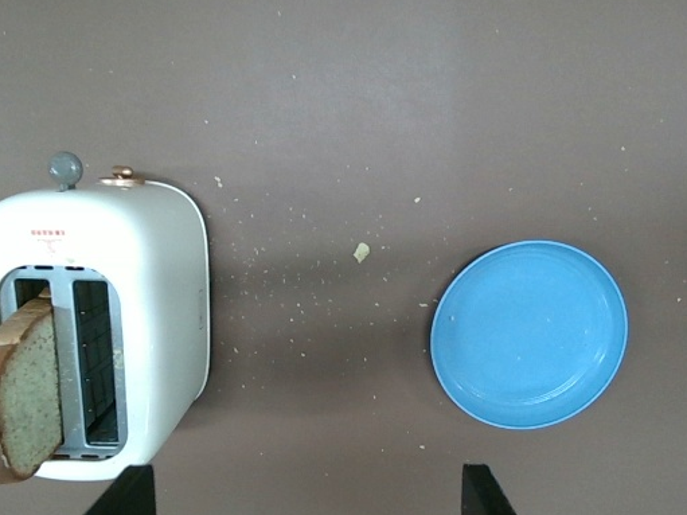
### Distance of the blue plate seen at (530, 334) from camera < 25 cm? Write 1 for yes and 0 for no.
0

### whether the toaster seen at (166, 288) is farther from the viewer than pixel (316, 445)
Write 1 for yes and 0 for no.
0

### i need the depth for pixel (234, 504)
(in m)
0.573 m

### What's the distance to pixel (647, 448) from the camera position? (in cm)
56.4 cm

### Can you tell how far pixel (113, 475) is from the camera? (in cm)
38.8 cm

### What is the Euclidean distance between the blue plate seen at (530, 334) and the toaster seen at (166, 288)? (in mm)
361 mm

